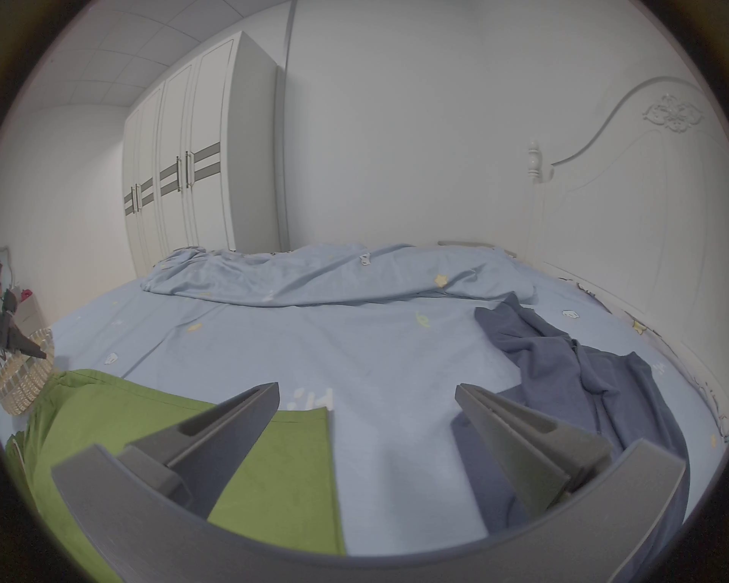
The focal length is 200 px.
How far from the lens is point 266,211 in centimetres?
124.3

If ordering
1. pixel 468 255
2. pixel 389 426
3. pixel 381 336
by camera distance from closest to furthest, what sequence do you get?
pixel 389 426 < pixel 381 336 < pixel 468 255

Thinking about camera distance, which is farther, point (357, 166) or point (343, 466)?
point (357, 166)

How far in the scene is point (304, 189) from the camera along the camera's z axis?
4.265ft

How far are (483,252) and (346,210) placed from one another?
1033mm

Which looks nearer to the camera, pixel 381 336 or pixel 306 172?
pixel 381 336

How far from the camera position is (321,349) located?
10.56 inches

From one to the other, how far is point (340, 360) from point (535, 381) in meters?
0.239

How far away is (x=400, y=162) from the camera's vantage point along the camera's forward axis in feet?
3.807

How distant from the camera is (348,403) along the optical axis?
0.185m

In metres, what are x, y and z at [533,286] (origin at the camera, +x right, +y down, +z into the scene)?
(0.407, -0.011, 0.384)

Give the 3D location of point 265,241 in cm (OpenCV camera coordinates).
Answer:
(-68.5, -34.5, 126.4)

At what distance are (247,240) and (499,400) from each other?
1.323 meters

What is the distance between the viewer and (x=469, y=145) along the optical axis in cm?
104.8

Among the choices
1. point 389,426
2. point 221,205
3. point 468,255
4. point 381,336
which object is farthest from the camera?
point 221,205

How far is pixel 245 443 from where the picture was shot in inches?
2.23

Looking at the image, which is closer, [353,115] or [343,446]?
[343,446]

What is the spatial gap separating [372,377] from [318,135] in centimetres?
155.1

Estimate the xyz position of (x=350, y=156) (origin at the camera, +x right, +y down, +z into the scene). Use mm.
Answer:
(-96, -923, 1183)

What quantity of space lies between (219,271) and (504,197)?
1.495 m

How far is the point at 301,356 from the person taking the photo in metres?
0.254

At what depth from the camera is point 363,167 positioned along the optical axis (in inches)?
47.31

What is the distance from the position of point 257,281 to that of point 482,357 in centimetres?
49.1
